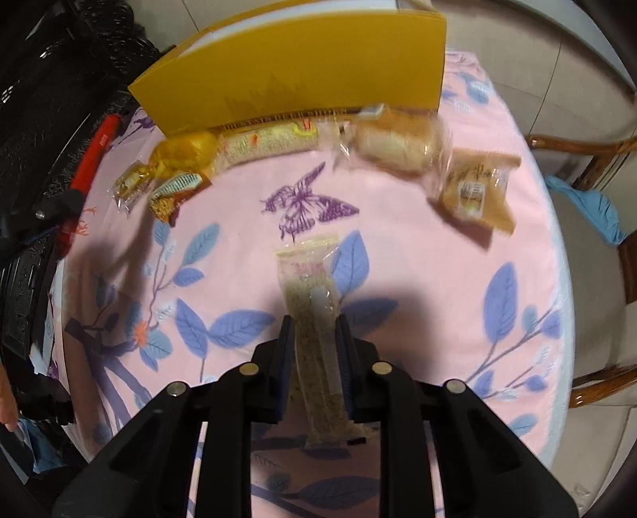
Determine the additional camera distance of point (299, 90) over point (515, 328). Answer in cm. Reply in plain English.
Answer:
The depth of point (299, 90) minus the depth of point (515, 328) comes out to 6.6 cm.
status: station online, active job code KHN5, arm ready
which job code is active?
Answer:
The active job code is KHN5.
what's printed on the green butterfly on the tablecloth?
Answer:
The butterfly is purple, not green, and I don't see any print on it.
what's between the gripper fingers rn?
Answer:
A long clear-wrapped packet
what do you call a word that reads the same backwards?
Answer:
It's called a palindrome.
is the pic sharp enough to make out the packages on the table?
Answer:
Yes, reasonably sharp
